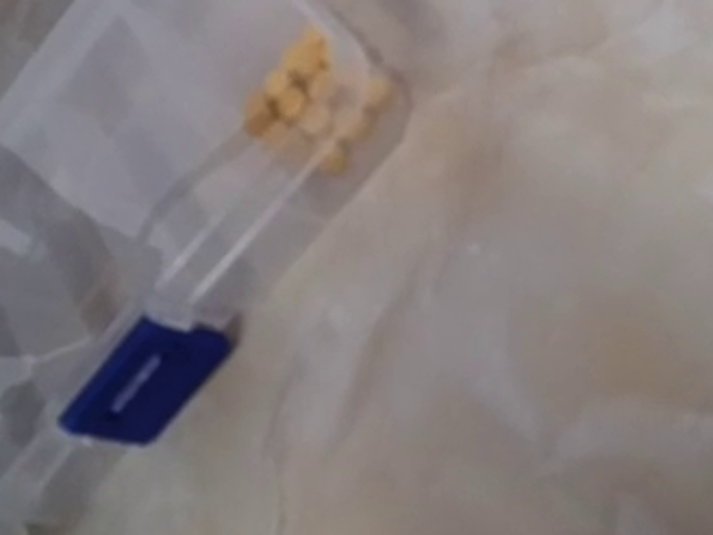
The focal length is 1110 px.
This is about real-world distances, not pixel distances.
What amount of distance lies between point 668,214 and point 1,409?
13.9cm

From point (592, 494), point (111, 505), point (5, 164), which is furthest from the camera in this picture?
point (5, 164)

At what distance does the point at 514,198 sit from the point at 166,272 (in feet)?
0.230

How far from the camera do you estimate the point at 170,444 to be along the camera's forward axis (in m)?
0.190

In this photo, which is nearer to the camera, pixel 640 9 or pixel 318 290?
pixel 640 9

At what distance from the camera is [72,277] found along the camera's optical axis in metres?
0.215

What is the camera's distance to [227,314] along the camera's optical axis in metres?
0.189

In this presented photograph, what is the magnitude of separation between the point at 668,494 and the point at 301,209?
3.12 inches

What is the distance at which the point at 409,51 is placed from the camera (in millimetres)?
180

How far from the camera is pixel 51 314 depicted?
21.5 centimetres

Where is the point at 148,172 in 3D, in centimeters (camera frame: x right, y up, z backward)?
(-4.0, 1.8, -21.0)

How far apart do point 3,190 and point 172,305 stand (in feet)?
0.253

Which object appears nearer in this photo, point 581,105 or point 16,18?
point 581,105

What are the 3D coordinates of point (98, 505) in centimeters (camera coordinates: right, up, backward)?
(-4.7, -4.3, -19.6)

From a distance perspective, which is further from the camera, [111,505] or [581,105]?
[111,505]

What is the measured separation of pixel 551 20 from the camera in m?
0.166

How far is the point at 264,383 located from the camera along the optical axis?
181 millimetres

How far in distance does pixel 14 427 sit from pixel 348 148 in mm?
90

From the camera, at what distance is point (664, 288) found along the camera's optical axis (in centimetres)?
14.5

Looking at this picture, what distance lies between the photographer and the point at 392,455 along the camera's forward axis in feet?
0.535

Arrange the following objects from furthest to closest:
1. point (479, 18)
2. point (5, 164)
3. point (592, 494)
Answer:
point (5, 164) > point (479, 18) > point (592, 494)

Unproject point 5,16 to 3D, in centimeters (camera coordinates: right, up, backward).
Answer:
(-8.4, 5.9, -25.7)

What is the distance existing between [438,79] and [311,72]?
2.7 cm
